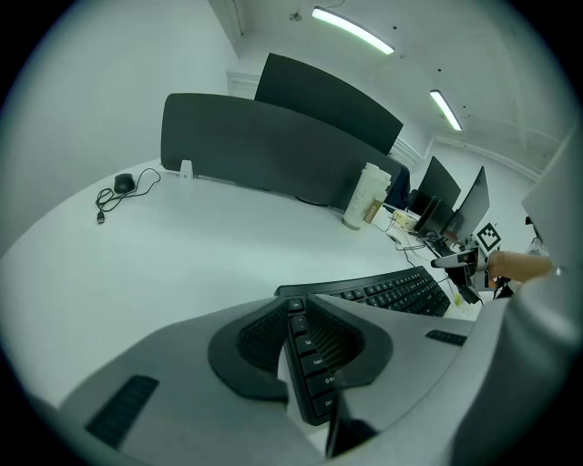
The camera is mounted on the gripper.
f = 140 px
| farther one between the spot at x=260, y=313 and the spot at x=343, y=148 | The spot at x=343, y=148 |
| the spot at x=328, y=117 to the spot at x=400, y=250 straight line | 54.5 centimeters |
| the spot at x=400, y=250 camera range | 40.8 centimeters |
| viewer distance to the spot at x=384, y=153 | 52.2 centimeters |
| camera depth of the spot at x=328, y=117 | 41.9 centimeters |
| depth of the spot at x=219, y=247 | 19.8 centimeters |
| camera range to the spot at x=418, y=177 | 307.4 centimeters |
